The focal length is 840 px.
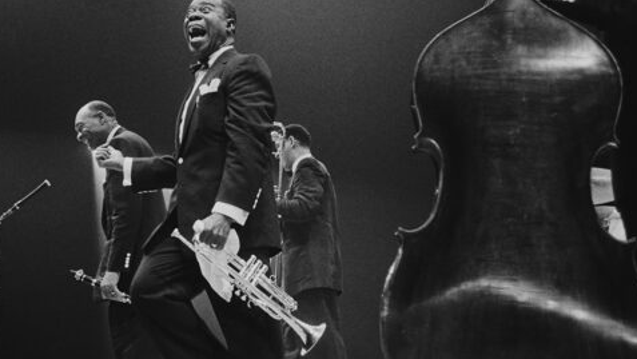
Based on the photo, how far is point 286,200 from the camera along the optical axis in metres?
4.46

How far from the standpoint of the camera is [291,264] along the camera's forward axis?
15.1 ft

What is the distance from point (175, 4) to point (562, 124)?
4773 millimetres

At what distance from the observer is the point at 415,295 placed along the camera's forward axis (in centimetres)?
164

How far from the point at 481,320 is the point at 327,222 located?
307 cm

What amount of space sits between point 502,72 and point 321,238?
295cm

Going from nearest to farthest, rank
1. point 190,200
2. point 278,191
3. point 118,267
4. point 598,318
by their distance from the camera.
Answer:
point 598,318 → point 190,200 → point 118,267 → point 278,191

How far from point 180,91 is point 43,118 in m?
1.00

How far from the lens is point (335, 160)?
20.3 feet

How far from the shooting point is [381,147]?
6.20m

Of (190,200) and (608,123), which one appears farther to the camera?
(190,200)

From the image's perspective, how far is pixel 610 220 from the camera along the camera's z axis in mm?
3548

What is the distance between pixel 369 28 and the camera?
617cm

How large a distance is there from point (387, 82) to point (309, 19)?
744 mm

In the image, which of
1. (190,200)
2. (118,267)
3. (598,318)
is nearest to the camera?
(598,318)

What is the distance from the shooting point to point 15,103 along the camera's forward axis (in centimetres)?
586

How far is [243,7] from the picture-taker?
20.1 ft

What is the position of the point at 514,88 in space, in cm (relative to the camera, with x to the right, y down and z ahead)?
(40, -18, 171)

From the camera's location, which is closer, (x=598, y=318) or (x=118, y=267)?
(x=598, y=318)

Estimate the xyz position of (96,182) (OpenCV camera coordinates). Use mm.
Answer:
(-1608, 20, 6007)

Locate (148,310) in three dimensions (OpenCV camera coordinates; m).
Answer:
(-0.57, 0.44, 2.77)

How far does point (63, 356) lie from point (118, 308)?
171 centimetres

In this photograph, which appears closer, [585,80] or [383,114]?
[585,80]
